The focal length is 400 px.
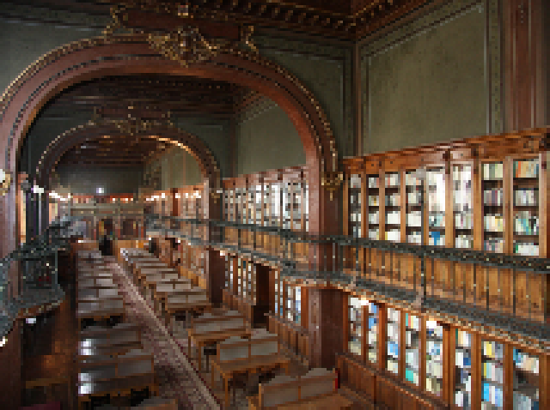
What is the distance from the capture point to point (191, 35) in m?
7.78

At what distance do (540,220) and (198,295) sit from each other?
11.0 metres

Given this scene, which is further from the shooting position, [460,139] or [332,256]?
[332,256]

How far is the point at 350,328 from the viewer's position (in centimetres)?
942

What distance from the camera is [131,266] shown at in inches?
906

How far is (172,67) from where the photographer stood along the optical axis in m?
8.02

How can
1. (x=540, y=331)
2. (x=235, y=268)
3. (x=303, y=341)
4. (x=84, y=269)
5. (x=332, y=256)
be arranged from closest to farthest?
(x=540, y=331) → (x=332, y=256) → (x=303, y=341) → (x=235, y=268) → (x=84, y=269)

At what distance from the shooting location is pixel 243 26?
827cm

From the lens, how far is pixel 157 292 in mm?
14492

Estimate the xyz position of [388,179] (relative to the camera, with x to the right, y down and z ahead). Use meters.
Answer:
(2.27, -0.51, 8.08)

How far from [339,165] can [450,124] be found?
2.88 metres

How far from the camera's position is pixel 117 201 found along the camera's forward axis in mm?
32219

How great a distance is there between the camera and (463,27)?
6.65m

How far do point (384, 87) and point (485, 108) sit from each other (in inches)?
107

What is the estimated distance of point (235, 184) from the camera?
1526 cm

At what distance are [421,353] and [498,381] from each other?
148cm

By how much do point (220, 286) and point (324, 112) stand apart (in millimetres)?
9774

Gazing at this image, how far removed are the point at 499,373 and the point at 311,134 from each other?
5.77 metres

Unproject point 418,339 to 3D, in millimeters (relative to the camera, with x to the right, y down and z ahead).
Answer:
(2671, 2511, 7508)

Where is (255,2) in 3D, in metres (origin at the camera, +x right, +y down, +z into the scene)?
(-0.38, -3.99, 7.89)

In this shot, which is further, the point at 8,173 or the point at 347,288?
the point at 347,288

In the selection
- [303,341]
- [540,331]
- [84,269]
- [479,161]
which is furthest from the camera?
[84,269]

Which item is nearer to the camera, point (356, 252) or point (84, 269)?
point (356, 252)
